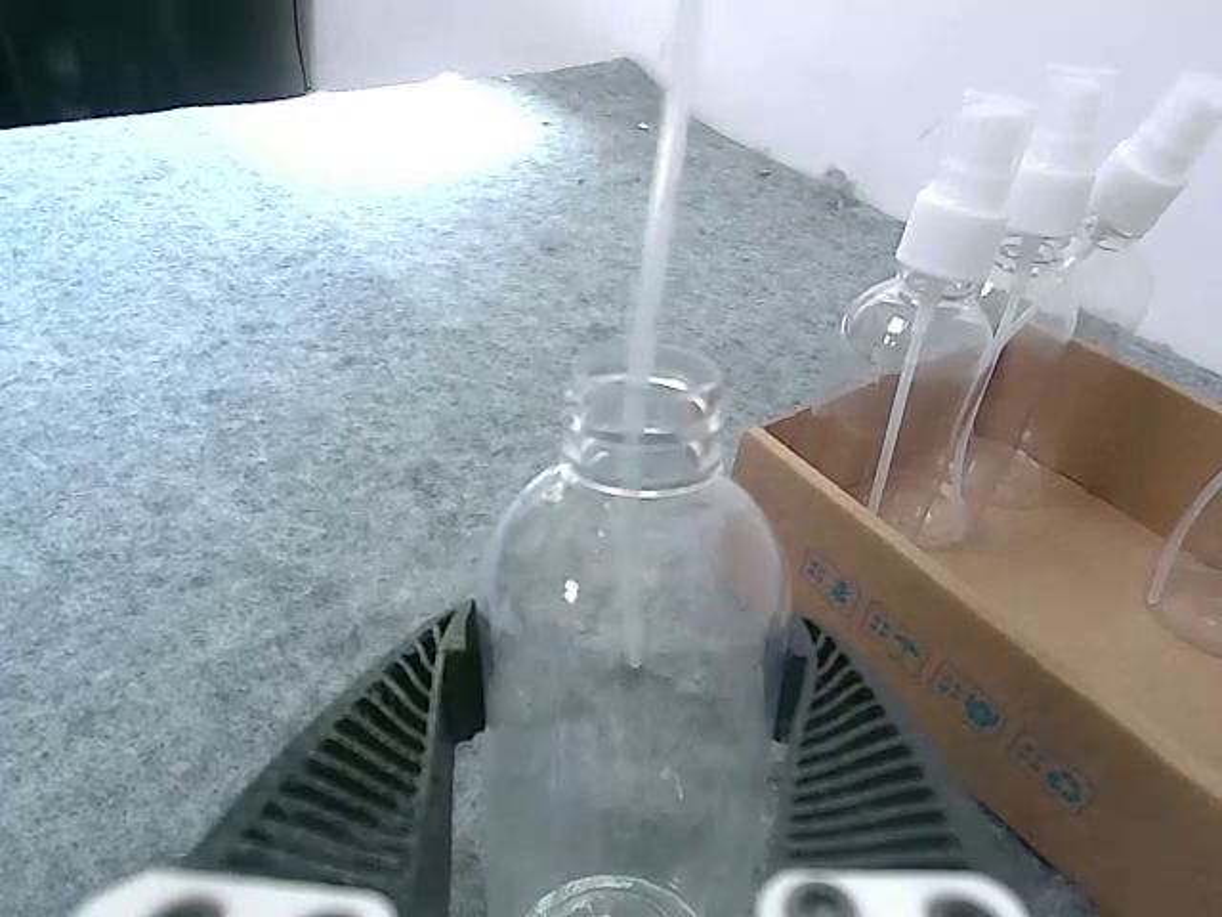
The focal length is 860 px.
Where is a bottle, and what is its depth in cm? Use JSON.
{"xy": [634, 591], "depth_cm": 11.1}
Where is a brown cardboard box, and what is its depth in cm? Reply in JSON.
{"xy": [1072, 711], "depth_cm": 19.5}
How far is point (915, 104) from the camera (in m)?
0.53
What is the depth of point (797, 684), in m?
0.12
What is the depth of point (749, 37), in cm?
61.7
